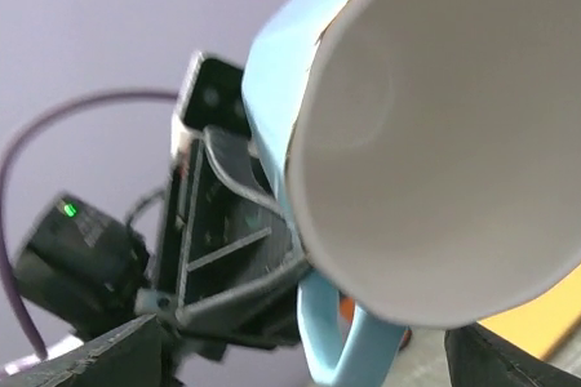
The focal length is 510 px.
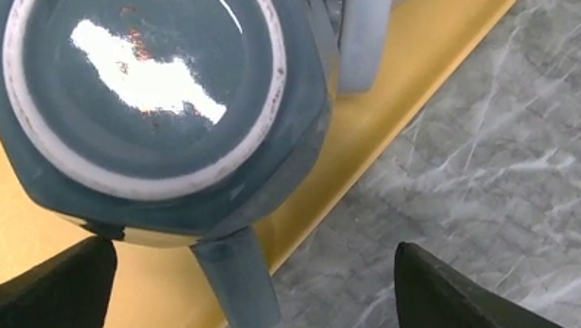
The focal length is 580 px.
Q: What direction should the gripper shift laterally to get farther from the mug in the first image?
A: left
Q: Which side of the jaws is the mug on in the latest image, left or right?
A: left
